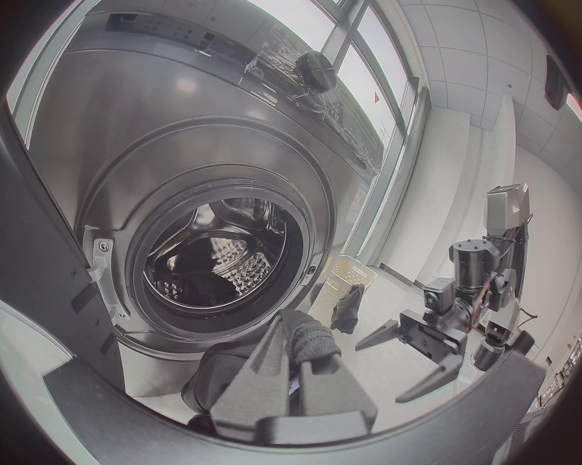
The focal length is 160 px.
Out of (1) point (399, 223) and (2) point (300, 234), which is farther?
(1) point (399, 223)

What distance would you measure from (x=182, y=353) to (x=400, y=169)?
2.485 m

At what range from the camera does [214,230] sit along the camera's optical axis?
49.2 centimetres

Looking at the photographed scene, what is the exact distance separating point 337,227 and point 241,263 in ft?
1.369

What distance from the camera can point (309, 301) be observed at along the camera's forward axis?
45.7 cm

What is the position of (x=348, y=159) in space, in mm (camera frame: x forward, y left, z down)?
(273, -110, -138)

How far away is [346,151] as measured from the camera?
0.848 ft

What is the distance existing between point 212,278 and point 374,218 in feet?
6.660

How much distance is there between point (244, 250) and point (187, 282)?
256mm

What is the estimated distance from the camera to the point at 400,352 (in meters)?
0.725

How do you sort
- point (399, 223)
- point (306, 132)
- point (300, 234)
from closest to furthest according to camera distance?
1. point (306, 132)
2. point (300, 234)
3. point (399, 223)

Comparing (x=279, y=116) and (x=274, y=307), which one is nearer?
(x=279, y=116)

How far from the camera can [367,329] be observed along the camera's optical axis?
34.75 inches

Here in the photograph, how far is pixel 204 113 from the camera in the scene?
119mm

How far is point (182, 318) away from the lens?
253 mm

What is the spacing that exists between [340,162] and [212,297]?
1.490 feet

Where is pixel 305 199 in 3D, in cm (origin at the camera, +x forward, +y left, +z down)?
(26.7, -2.5, -5.6)

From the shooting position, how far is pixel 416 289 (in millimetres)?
1924

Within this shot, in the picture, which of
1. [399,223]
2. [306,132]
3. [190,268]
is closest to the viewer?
[306,132]

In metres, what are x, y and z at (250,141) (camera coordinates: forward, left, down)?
(0.166, 0.047, -0.106)

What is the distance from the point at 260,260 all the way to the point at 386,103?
6.791 ft

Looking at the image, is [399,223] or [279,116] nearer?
[279,116]

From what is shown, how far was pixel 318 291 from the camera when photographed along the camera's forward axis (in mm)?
460
